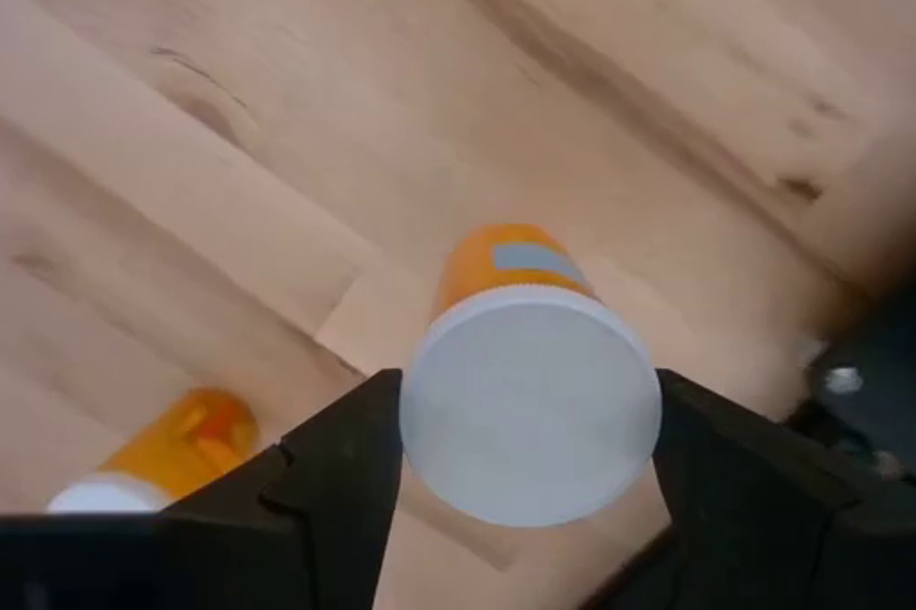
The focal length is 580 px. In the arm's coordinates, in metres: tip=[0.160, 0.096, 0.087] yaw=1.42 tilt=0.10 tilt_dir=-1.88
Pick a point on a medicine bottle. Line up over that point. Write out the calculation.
Medicine bottle: pixel (516, 271)
Going straight down, the gripper lands at: (532, 390)
Error right in the picture ≈ -0.004 m
Error up in the picture ≈ 0.020 m
Picture right, in the arm's axes = (cos(yaw), sin(yaw)) = (cos(1.42), sin(1.42)) = (0.150, 0.989)
Picture up, in the arm's axes = (-sin(yaw), cos(yaw)) = (-0.989, 0.150)
Move = error right · picture right + error up · picture up = -0.004 · (0.150, 0.989) + 0.020 · (-0.989, 0.150) = (-0.020, -0.001) m
Target = tip + move = (0.160, 0.096) + (-0.020, -0.001) = (0.140, 0.095) m
Length of the move = √((-0.020)² + (-0.001)²) = 0.02002 m
Lined up already (within 0.02 m)? 0.02002 ≥ 0.02, so no
